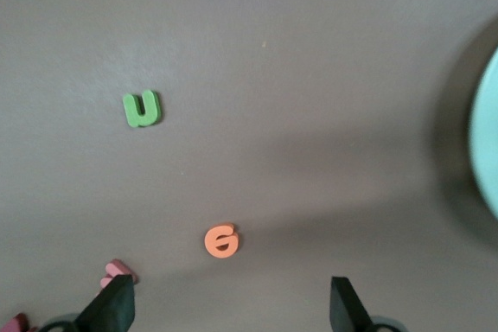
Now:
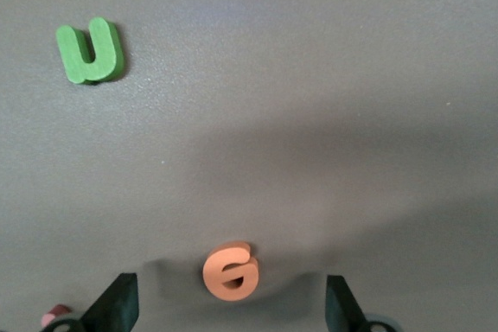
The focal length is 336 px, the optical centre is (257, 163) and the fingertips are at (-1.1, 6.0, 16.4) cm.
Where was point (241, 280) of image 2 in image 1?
[227, 245]
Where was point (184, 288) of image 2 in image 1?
[192, 250]
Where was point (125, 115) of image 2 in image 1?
[160, 145]
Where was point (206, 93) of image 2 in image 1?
[211, 131]
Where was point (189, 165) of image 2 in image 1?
[198, 175]
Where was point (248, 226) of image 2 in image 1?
[233, 212]
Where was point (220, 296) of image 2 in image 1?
[214, 255]
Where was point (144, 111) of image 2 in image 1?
[173, 143]
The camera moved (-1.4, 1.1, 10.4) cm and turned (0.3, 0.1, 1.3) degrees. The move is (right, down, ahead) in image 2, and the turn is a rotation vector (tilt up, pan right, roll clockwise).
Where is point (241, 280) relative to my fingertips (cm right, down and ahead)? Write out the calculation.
In image 1: (227, 245)
Lens distortion: small
With the camera's turn undone = (227, 245) rotated by (-0.3, -0.1, -1.3) degrees = (228, 248)
Disparity in y = 248 − 280 = -32 px
Pixels from centre = 248 − 163 = 85 px
Depth = (focal length × move down − pixels from centre × move ahead) / disparity = (336 × 1.1 − 85 × 10.4) / (-32) = (369.6 − 884) / (-32) = -514.4 / (-32) = 16.1 cm
Right of the camera = (x − centre x) × depth / focal length = (241 − 257) × 16.1 / 336 = -0.8 cm
Down from the camera = (y − centre y) × depth / focal length = (280 − 163) × 16.1 / 336 = 5.6 cm
Offset = (right, down, depth) − fingertips = (-0.8, 5.6, 16.1) − (-1.1, 6.0, 16.4) = (0.3, -0.4, -0.3) cm
Would closing now pinch that exact spot? yes
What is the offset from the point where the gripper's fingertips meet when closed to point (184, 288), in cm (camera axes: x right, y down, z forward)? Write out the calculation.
In image 1: (192, 250)
Lens distortion: small
With the camera's turn undone = (192, 250) rotated by (-0.3, -0.1, -1.3) degrees = (193, 253)
Disparity in y = 253 − 288 = -35 px
Pixels from centre = 253 − 163 = 90 px
Depth = (focal length × move down − pixels from centre × move ahead) / disparity = (336 × 1.1 − 90 × 10.4) / (-35) = (369.6 − 936) / (-35) = -566.4 / (-35) = 16.2 cm
Right of the camera = (x − centre x) × depth / focal length = (184 − 257) × 16.2 / 336 = -3.5 cm
Down from the camera = (y − centre y) × depth / focal length = (288 − 163) × 16.2 / 336 = 6.0 cm
Offset = (right, down, depth) − fingertips = (-3.5, 6.0, 16.2) − (-1.1, 6.0, 16.4) = (-2.4, 0.0, -0.2) cm
Would closing now pinch that exact spot? maybe
